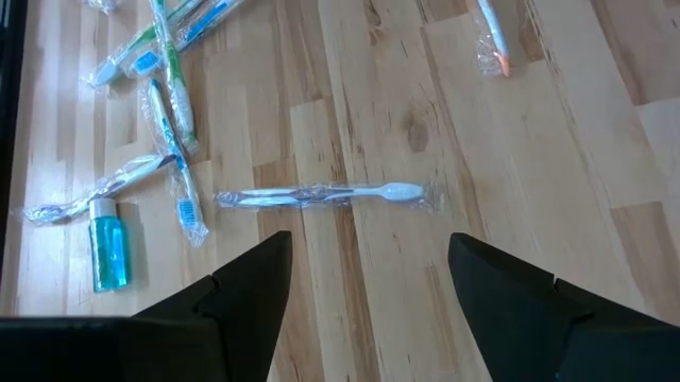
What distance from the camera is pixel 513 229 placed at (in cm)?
25.4

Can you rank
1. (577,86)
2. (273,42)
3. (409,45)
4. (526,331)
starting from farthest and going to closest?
(273,42) > (409,45) > (577,86) > (526,331)

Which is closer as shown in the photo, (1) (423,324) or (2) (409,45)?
(1) (423,324)

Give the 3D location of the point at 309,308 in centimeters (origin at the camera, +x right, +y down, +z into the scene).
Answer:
(-2.6, 9.3, 28.2)

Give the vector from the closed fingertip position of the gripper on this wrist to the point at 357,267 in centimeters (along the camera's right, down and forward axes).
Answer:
(0.3, 4.0, 16.9)

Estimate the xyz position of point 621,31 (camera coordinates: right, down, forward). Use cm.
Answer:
(21.5, -12.6, 26.3)

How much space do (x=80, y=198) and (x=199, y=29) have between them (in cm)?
22.7

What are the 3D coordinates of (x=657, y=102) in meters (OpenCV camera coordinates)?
(0.228, -0.067, 0.246)

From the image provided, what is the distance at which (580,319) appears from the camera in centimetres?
5.8

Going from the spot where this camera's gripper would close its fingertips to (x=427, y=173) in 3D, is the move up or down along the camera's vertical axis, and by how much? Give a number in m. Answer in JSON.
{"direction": "up", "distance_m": 0.036}

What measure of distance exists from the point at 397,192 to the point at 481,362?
13.5 centimetres

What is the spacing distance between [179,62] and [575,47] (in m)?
0.376

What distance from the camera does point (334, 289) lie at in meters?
0.280

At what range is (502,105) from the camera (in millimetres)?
275

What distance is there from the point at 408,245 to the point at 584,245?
4.82 inches

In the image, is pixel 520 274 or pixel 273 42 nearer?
pixel 520 274

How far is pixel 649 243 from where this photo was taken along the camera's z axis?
0.229m

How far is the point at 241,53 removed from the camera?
35.9 cm

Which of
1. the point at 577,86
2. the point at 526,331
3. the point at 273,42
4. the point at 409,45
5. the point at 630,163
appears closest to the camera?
the point at 526,331

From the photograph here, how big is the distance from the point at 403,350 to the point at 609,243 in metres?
0.163

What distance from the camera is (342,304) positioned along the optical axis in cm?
27.6

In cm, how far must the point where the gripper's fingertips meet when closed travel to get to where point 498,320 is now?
4.1

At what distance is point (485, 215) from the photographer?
0.856ft

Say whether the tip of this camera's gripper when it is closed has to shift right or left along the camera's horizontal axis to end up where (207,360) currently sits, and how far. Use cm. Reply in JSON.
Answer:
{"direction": "left", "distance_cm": 3.2}

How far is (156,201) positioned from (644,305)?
1.346 ft

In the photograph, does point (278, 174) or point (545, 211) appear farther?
point (278, 174)

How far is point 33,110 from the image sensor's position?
0.427 metres
